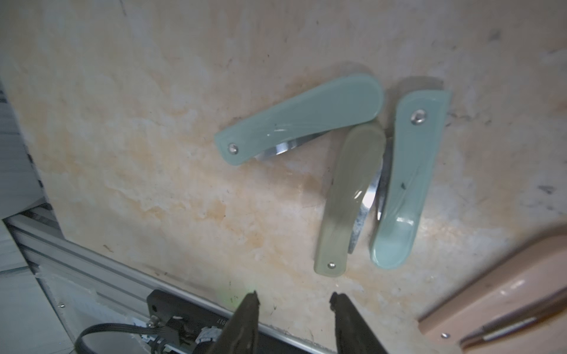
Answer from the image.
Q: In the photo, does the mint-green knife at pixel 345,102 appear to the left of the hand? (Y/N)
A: N
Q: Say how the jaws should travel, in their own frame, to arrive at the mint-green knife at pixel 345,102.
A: 2.8 cm right; 7.8 cm up; 4.4 cm forward
